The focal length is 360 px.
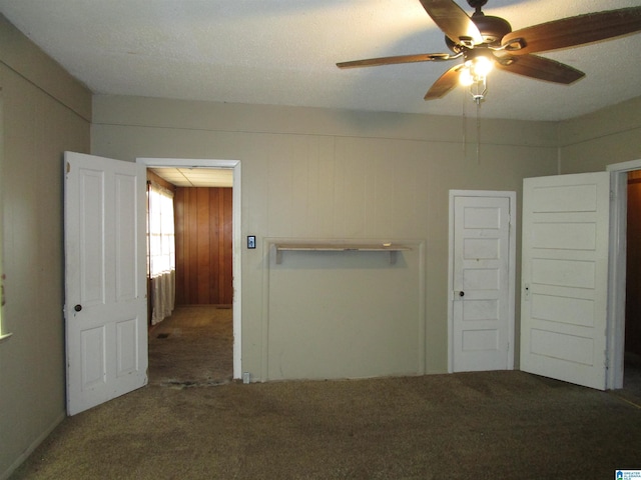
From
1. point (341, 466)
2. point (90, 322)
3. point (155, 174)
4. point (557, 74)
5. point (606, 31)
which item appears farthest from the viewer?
point (155, 174)

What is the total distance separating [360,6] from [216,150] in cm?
189

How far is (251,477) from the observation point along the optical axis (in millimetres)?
2146

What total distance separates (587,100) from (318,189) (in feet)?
8.30

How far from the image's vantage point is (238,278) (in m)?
3.39

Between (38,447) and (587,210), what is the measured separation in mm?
4766

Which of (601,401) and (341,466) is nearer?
(341,466)

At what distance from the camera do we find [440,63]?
8.54 feet

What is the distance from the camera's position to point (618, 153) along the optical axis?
10.9 ft

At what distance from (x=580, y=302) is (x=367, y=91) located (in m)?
2.81

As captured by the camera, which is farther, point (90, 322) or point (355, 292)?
point (355, 292)

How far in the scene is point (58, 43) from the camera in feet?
7.74

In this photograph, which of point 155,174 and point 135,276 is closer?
point 135,276

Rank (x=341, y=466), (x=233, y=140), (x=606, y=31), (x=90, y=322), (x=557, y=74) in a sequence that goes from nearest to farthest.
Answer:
1. (x=606, y=31)
2. (x=557, y=74)
3. (x=341, y=466)
4. (x=90, y=322)
5. (x=233, y=140)

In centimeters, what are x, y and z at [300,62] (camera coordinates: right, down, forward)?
(-14, -127, 258)

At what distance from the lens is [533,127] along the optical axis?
3.84 meters

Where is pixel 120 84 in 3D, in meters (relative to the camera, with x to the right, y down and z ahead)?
(-1.65, -1.29, 3.00)

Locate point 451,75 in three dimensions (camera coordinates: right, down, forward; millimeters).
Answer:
(712, -897, 1978)

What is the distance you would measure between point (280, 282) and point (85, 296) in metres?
1.58

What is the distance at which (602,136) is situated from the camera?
137 inches

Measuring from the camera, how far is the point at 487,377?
142 inches

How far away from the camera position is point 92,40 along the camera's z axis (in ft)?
7.61

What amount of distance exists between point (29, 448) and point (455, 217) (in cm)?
385
